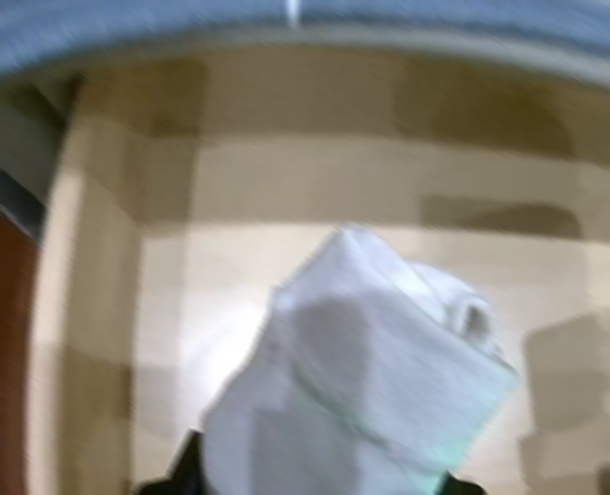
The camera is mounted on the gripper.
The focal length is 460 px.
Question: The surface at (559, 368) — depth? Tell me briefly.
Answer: Roughly 22.1cm from the viewpoint.

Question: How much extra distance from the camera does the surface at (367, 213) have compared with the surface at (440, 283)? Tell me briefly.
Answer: That's about 15.4cm.

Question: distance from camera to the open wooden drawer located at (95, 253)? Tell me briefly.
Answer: It's 18.8cm away.

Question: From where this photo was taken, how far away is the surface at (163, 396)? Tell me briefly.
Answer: 21.4cm, roughly.

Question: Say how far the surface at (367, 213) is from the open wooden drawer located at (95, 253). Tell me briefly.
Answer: Best guess: 14.1cm.

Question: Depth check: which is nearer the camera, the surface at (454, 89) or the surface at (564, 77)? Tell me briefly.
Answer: The surface at (564, 77), by the look of it.

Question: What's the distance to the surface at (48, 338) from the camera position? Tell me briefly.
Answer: Approximately 15.2cm.

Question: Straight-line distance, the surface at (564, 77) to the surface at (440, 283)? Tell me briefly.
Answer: Just about 8.6cm.

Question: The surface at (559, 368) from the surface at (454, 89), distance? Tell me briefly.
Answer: About 18.5cm.

